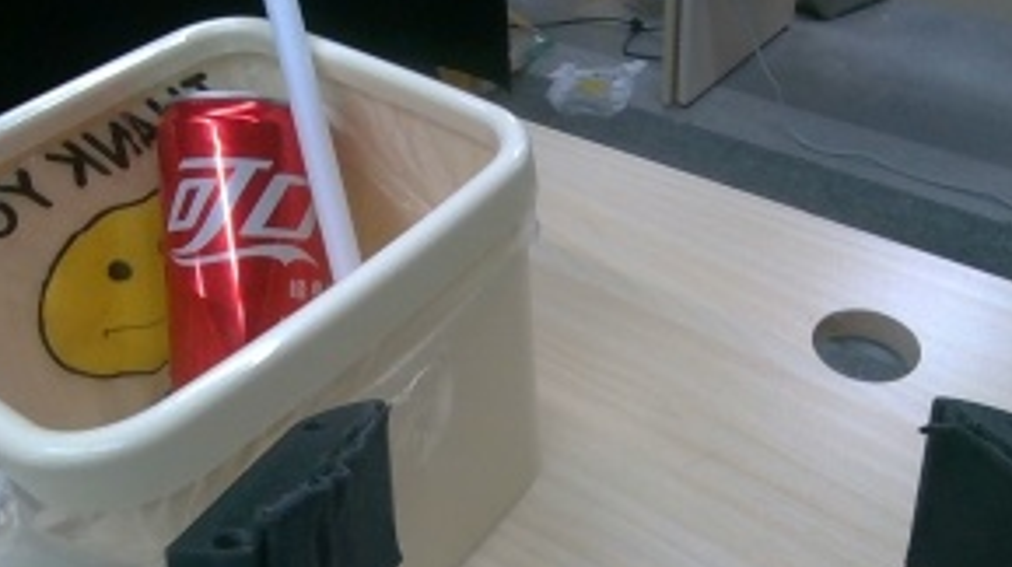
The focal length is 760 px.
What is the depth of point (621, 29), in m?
1.996
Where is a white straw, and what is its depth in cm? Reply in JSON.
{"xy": [306, 117], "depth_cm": 24.2}
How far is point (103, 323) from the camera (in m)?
0.284
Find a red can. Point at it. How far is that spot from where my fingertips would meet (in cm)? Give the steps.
Where the fingertips would meet: pixel (643, 432), depth ≈ 11.2 cm
Red can: pixel (229, 222), depth ≈ 24.7 cm
Ahead = object depth − fingertip depth = 24.7 − 11.2 = 13.5 cm
Right of the fingertips ≈ -12.4 cm
Down from the fingertips ≈ -6.1 cm
Straight-line distance = √(ahead² + right² + down²) = √(13.5² + (-12.4)² + (-6.1)²) = 19.3 cm
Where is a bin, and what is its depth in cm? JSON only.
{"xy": [439, 344], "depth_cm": 20.7}
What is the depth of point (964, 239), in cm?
139.7
